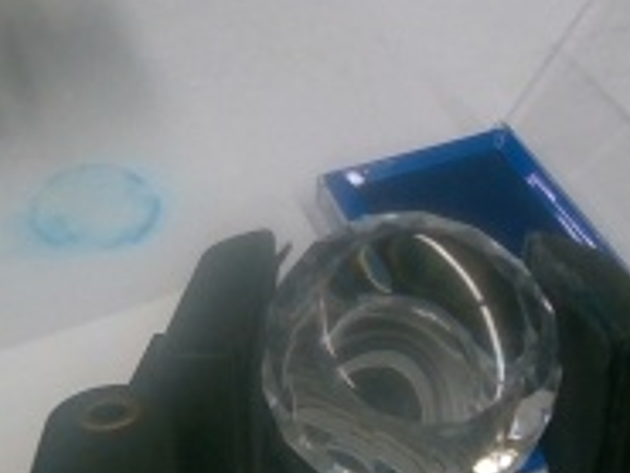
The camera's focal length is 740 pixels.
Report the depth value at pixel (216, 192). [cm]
29.8 centimetres.
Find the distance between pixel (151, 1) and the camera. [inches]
14.9 inches.
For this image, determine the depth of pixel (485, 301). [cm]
8.5 centimetres.
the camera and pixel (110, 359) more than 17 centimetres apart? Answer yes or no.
Yes.
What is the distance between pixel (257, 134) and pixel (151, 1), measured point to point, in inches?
4.3 inches.
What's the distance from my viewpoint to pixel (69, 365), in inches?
9.6 inches.
